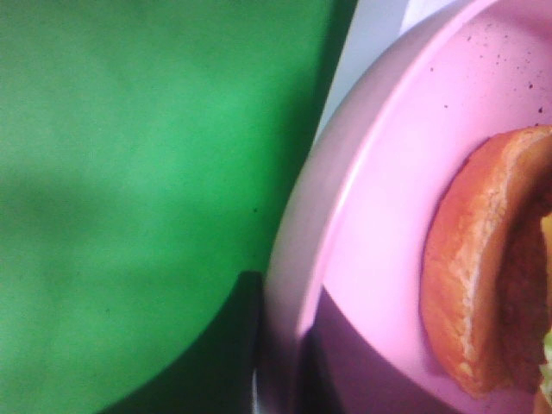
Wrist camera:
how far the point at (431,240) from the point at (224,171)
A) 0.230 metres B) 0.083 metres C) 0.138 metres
B)

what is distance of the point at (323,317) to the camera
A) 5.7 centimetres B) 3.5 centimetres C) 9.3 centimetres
C)

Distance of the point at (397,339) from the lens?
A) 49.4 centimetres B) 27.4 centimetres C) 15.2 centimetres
C)

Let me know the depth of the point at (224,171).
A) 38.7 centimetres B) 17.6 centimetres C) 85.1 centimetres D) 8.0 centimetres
B)

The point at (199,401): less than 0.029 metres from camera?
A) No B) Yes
A)

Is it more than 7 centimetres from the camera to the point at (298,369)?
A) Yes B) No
A)

